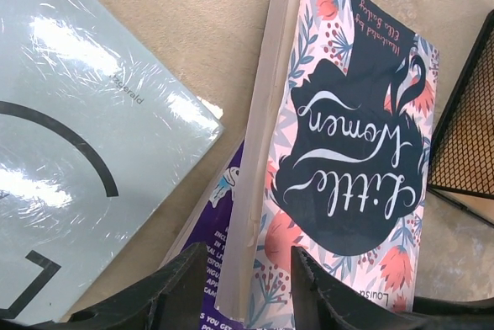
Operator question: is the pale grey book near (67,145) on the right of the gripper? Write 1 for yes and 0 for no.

0

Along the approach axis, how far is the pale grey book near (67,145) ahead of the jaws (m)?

0.047

